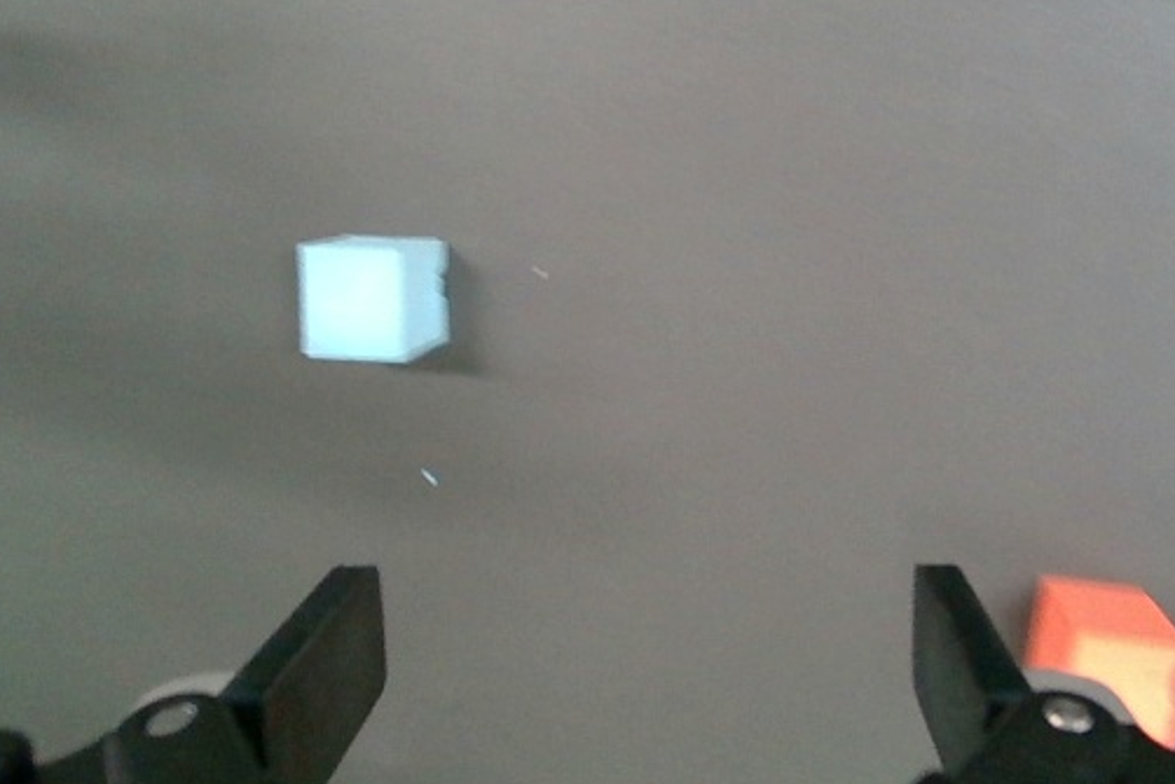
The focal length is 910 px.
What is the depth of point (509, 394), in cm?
55.3
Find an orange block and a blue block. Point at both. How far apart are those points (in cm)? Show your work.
Orange block: at (1096, 630), depth ≈ 48.2 cm
Blue block: at (373, 303), depth ≈ 48.6 cm
Gap across the image ≈ 42.6 cm
Depth gap = 48.6 - 48.2 = 0.4 cm
Total distance = √(gap across the image² + depth gap²) = √(42.6² + 0.4²) = 42.6 cm
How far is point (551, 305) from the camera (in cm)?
54.3
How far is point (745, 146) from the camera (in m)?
0.52
